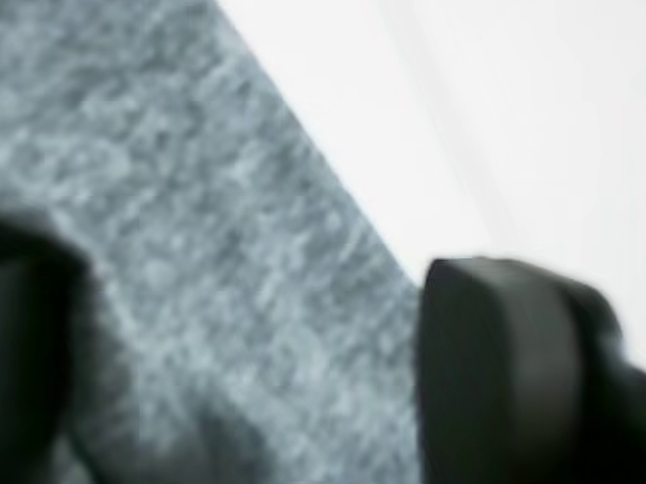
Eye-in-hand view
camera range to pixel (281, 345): 0.168 meters
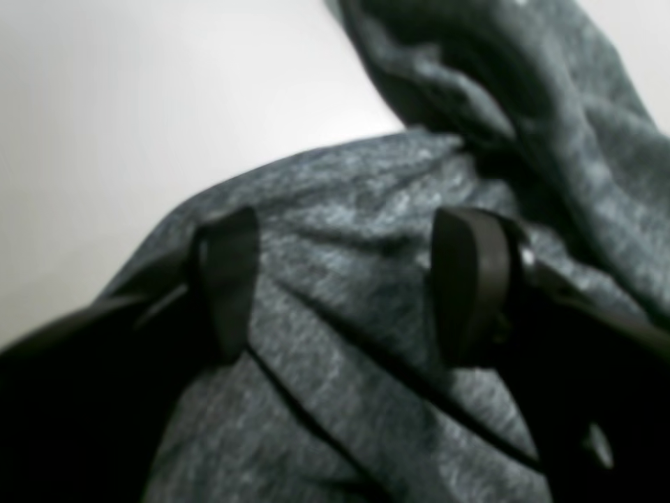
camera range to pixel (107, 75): 0.122 meters
